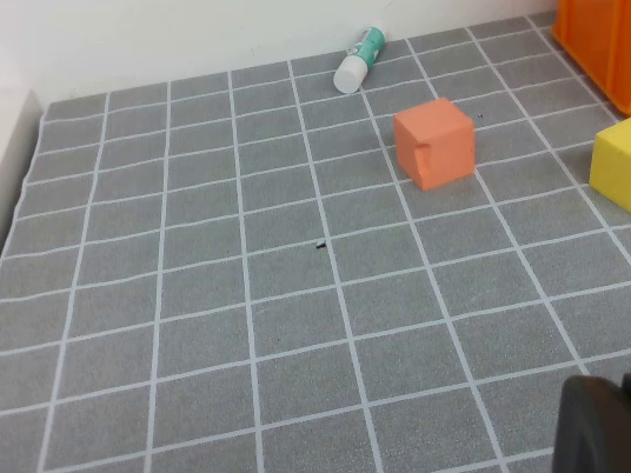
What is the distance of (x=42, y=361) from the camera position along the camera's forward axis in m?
0.364

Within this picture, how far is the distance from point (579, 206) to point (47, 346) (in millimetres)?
294

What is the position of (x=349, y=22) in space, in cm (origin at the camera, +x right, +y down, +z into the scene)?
(2.7, -17.2, 57.7)

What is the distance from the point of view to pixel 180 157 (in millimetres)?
496

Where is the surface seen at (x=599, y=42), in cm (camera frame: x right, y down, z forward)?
(18.3, -12.5, 46.0)

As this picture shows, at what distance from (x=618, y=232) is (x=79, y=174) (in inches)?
13.69

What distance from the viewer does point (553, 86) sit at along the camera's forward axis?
0.494 m

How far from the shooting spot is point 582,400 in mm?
100

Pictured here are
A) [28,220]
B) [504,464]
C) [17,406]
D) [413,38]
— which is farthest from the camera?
[413,38]

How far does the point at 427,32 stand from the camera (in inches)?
23.15

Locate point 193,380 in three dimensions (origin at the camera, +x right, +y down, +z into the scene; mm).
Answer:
(-58, 69, 338)

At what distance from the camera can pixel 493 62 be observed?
533 millimetres

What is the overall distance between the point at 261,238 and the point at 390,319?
0.102 m

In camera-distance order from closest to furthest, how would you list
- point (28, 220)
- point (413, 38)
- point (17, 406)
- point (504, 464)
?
point (504, 464) < point (17, 406) < point (28, 220) < point (413, 38)

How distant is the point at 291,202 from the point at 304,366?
0.131m

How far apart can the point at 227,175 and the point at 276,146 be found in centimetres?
4.2

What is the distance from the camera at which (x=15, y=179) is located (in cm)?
51.0

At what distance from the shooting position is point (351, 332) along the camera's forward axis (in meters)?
0.347

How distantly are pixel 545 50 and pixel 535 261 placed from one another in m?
0.238

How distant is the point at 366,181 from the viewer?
1.447 ft

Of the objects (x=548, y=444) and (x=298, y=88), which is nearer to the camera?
(x=548, y=444)
